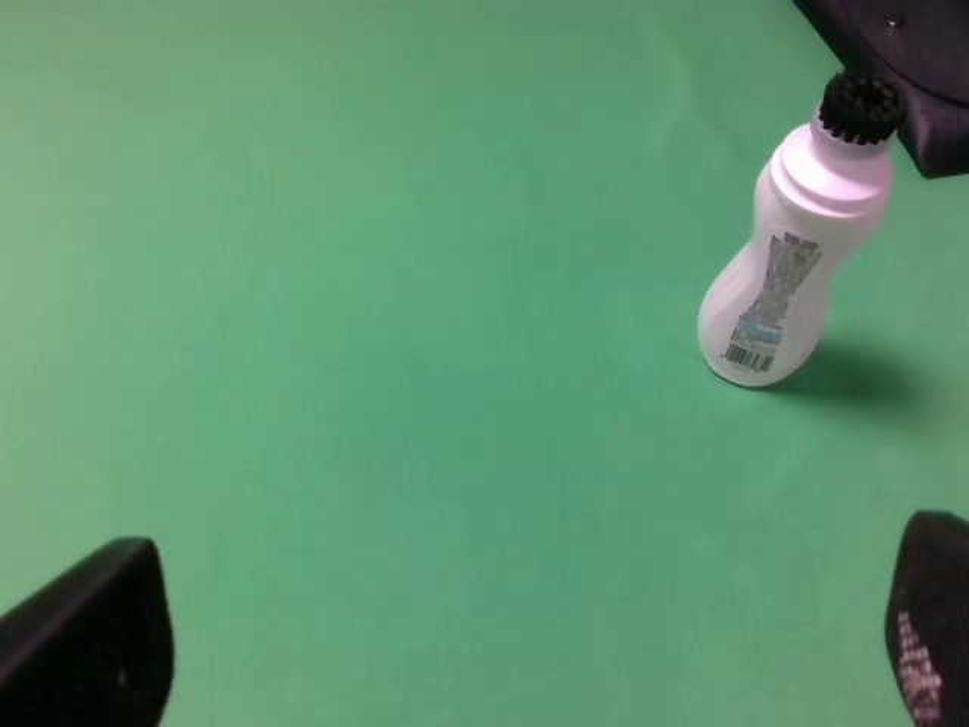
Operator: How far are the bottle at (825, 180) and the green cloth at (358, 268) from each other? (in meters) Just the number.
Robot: 0.20
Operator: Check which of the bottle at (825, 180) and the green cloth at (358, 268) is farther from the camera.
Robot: green cloth
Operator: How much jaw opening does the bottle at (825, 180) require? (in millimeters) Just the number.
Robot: 35
